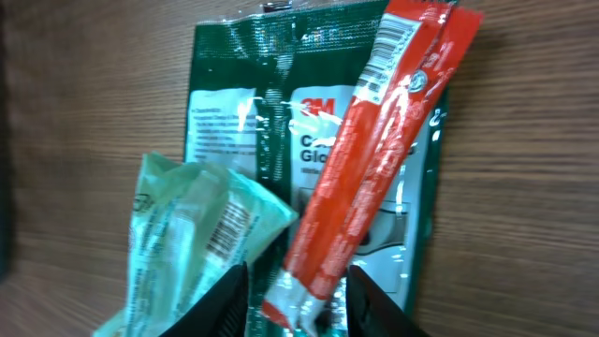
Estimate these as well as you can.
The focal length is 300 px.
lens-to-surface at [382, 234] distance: 12.7 cm.
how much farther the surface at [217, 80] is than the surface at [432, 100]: 5.7 cm.
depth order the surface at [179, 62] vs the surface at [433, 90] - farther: The surface at [179, 62].
